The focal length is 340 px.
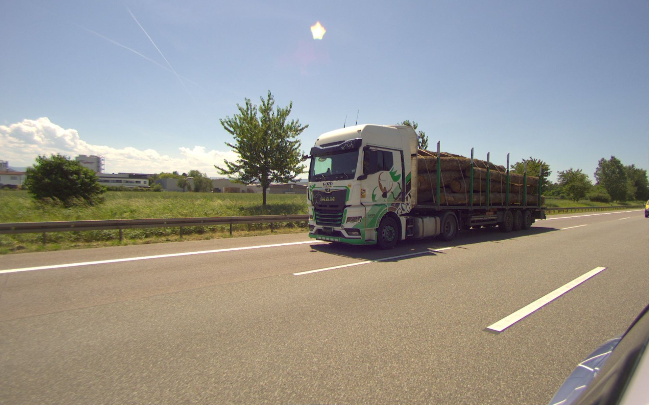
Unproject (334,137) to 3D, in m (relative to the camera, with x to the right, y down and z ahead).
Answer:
(0.46, -1.94, 11.06)

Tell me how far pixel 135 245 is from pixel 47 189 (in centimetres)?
735

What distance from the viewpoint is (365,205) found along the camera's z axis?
9.71m

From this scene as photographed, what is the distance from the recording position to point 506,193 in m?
15.8

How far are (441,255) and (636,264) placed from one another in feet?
13.9

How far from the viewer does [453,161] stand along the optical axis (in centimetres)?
1331

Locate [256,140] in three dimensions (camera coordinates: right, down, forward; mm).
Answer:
(-3798, -3338, 19934)

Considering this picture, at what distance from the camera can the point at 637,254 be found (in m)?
9.24

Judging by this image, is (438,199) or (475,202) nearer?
(438,199)

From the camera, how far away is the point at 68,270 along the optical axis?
22.9ft

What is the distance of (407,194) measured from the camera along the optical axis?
1075 cm

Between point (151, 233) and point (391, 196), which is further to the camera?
point (151, 233)

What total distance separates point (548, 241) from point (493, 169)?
381 centimetres

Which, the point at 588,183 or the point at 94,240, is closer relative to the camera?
the point at 94,240

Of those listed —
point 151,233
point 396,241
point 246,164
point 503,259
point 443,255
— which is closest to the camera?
point 503,259

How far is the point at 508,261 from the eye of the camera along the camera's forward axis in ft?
26.9

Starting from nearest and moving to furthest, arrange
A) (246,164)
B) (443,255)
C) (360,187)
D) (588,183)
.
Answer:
(443,255) → (360,187) → (246,164) → (588,183)

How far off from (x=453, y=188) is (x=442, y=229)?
2415 mm

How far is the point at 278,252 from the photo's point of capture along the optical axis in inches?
367

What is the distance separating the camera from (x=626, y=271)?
23.2 feet

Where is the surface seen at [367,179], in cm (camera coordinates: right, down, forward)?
(137, -53, 964)

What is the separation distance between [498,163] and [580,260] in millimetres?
8925

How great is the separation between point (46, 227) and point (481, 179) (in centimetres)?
1567
